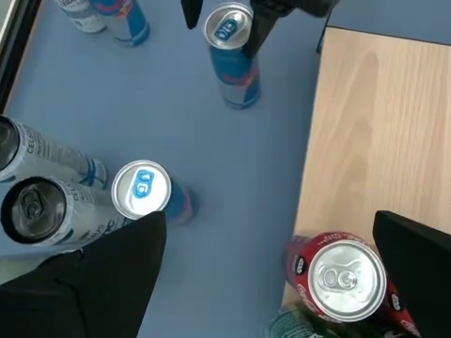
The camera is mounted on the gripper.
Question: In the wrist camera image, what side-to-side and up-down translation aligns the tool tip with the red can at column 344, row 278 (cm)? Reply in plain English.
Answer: 6.0 centimetres to the right and 8.6 centimetres down in the tool frame.

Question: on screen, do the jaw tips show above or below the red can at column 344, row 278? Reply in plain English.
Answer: The jaw tips appear above the red can at column 344, row 278 in the image.

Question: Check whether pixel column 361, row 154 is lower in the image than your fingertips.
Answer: No.

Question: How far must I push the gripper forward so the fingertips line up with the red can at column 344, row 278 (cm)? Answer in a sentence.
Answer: The red can at column 344, row 278 is 7.6 centimetres ahead.

